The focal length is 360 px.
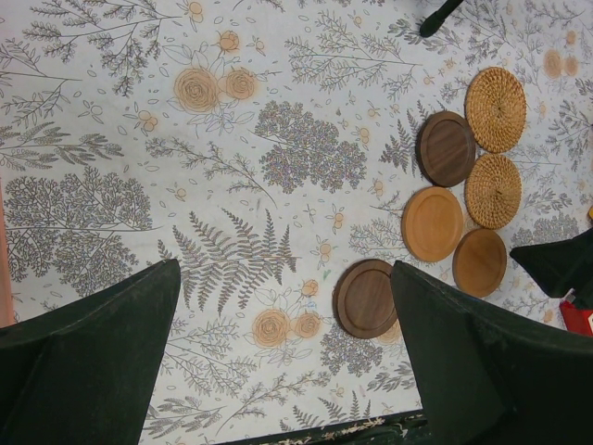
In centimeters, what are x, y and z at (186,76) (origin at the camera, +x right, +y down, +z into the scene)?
(-9.1, -13.2, 32.1)

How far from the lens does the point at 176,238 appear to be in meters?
0.326

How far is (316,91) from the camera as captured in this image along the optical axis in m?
0.368

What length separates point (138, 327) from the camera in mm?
109

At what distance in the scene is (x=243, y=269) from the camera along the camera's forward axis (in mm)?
352

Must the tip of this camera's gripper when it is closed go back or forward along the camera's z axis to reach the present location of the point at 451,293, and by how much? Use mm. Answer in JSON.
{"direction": "back", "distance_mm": 43}

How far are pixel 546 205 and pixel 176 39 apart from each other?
526mm

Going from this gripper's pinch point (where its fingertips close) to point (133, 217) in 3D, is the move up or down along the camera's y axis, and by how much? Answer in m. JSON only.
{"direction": "up", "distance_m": 0.025}

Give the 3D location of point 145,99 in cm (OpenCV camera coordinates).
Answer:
(-12.3, -10.8, 30.9)

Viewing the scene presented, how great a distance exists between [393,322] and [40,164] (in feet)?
1.246

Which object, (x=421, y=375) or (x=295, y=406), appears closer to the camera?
(x=421, y=375)

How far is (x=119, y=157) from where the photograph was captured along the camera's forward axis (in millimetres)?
304

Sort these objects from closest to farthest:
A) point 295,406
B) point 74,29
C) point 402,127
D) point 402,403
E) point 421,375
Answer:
1. point 421,375
2. point 74,29
3. point 295,406
4. point 402,127
5. point 402,403

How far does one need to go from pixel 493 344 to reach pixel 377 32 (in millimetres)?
396

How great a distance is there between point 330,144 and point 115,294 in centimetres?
30.9

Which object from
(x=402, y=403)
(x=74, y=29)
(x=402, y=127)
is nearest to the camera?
(x=74, y=29)

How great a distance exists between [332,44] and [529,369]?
0.373 metres

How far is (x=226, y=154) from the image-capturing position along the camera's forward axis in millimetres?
338

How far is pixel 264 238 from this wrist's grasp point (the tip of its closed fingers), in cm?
21.0

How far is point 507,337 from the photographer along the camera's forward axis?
0.238 feet

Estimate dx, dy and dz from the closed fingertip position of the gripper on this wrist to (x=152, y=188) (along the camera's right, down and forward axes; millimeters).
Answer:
(-118, -50, 167)

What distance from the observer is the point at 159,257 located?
32.2 centimetres

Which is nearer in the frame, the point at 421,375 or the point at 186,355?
the point at 421,375

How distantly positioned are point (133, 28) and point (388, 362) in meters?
0.428

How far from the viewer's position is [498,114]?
18.17 inches

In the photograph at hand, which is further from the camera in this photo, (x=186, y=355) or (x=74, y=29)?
(x=186, y=355)

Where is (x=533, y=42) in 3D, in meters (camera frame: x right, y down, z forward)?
(0.330, -0.248, 0.485)
